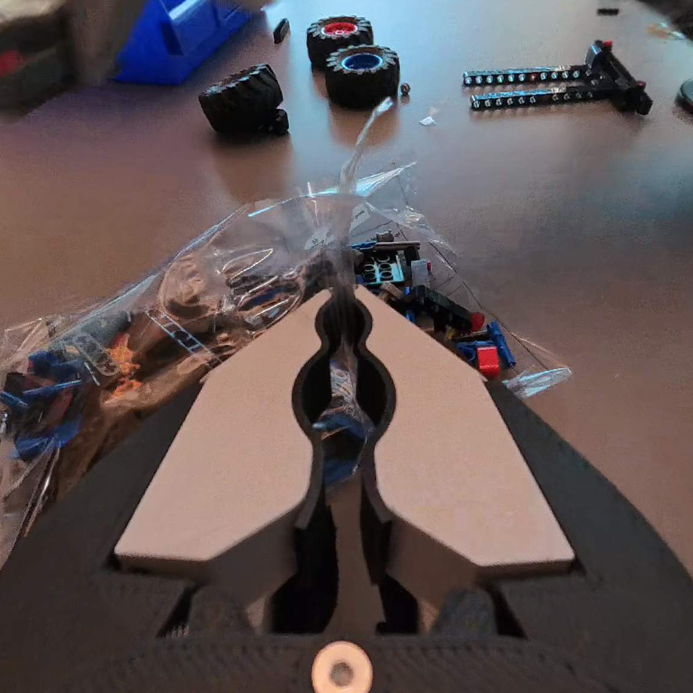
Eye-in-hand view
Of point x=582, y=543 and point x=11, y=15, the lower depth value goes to point x=582, y=543.
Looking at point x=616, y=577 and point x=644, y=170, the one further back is point x=644, y=170.
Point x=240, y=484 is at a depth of 7.4 centimeters.
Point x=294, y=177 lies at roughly 31.0 centimeters from the camera.
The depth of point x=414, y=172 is 30.5 centimeters.
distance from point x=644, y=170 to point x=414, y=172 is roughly 13.8 centimeters
